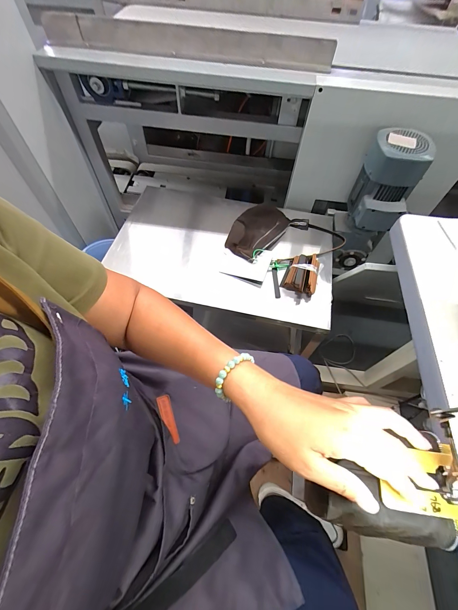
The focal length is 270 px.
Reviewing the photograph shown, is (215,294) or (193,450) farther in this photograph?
(215,294)

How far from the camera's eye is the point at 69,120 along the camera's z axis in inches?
35.80

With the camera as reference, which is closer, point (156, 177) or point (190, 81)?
point (190, 81)

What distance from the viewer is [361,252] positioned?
38.34 inches

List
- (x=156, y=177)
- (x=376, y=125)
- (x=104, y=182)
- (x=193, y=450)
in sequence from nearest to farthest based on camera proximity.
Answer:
(x=193, y=450), (x=376, y=125), (x=104, y=182), (x=156, y=177)

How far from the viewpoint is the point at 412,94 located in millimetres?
746

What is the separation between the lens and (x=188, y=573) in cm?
35.3

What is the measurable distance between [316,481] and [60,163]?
1.21 metres

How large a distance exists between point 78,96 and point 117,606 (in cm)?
122.2

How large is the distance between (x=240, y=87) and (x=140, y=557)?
1.00m

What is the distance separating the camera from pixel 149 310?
1.097ft

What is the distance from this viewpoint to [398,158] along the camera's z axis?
69.7 centimetres

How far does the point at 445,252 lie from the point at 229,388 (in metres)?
0.57

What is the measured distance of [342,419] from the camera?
23.1 cm

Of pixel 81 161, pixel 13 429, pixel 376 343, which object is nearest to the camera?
pixel 13 429

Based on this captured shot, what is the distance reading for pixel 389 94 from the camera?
74.8 centimetres

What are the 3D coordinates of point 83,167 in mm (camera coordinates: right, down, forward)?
(-547, -520, 1027)

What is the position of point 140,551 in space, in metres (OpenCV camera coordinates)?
(-0.097, 0.268, 0.297)

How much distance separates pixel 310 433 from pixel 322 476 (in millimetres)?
33

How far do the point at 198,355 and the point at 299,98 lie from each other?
0.80 meters

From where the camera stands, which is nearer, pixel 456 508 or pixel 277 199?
pixel 456 508

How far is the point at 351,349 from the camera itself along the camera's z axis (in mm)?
1256

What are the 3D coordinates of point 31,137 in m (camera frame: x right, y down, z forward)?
(-0.626, -0.528, 0.862)
